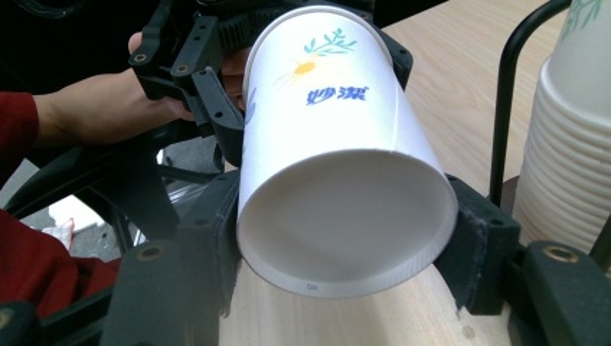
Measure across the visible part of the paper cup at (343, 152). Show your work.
True size ≈ 4.5 cm
Edges: (244, 148), (434, 156)
Apparent size = √((434 - 244)² + (156 - 148)²) = 190 px
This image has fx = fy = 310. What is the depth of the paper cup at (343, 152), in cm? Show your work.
Distance = focal length × true size / apparent size = 310 × 4.5 / 190 = 7.3 cm
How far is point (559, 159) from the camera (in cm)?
11.9
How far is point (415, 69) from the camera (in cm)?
35.6
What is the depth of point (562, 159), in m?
0.12
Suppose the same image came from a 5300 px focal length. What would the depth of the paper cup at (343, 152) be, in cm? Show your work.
Distance = focal length × true size / apparent size = 5300 × 4.5 / 190 = 125.5 cm
